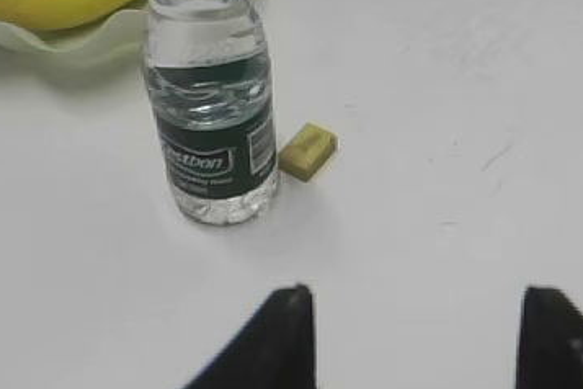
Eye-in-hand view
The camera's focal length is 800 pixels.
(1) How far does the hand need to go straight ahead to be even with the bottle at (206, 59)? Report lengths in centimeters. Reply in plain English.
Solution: Moving straight along its axis, the tool tip reaches the level of the bottle at (206, 59) after 24.1 centimeters.
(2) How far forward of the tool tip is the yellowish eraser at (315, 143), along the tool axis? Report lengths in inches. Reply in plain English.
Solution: The approach-axis offset between the TCP and the yellowish eraser at (315, 143) is 12.8 inches.
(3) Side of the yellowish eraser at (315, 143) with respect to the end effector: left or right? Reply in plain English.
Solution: For alignment with the yellowish eraser at (315, 143), the direction of travel is left.
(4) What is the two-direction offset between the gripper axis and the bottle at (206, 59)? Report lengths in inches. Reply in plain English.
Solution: The in-plane displacement from the gripper axis to the bottle at (206, 59) amounts to 3.5 inches left and 0.9 inches down.
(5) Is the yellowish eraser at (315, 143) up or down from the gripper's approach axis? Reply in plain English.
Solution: In the gripper's own frame, pointing straight at the yellowish eraser at (315, 143) requires the gripper to move down.
